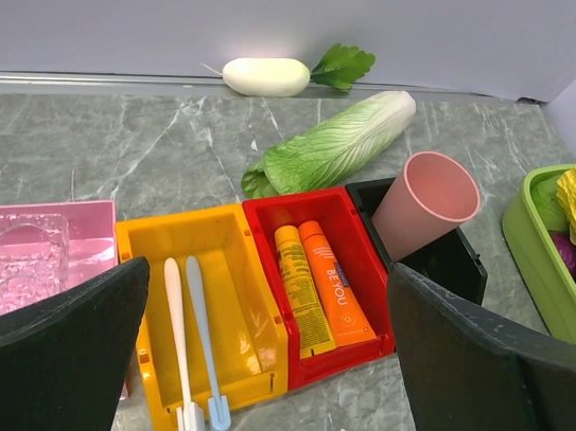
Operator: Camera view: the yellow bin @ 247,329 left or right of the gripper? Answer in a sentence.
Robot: That's left.
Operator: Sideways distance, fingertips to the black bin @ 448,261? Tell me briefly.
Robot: Best guess: 19.9 cm to the right.
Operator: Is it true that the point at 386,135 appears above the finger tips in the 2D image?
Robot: Yes.
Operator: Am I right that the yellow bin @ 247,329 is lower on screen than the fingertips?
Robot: Yes.
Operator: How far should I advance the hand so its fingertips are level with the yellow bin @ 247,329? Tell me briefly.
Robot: Roughly 10.4 cm ahead of the tips.
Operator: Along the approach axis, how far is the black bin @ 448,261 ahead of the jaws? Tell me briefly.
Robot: 19.7 cm more.
